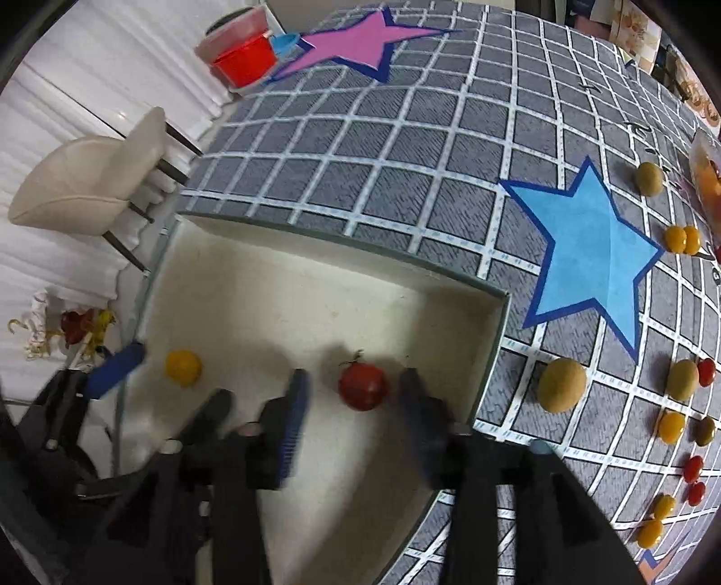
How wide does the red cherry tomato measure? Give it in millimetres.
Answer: 23 millimetres or so.
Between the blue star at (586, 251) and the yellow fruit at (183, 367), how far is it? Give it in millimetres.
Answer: About 251 millimetres.
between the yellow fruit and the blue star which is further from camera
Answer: The yellow fruit lies farther out.
